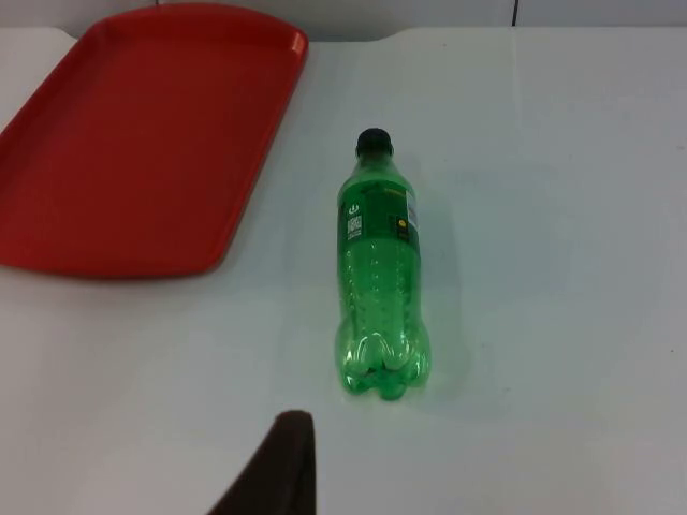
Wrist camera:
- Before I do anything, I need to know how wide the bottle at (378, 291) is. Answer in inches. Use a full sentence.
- For the bottle at (378, 291), the width is 2.3 in.
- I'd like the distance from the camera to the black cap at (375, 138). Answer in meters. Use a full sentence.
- From the viewpoint of this photo, the black cap at (375, 138) is 0.547 m away.
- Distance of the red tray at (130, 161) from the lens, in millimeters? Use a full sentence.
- The red tray at (130, 161) is at a depth of 610 mm.
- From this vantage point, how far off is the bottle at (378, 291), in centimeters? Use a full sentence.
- The bottle at (378, 291) has a depth from the camera of 42.9 cm.
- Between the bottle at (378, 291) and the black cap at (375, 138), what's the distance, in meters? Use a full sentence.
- Measured point to point, the bottle at (378, 291) and the black cap at (375, 138) are 0.172 m apart.
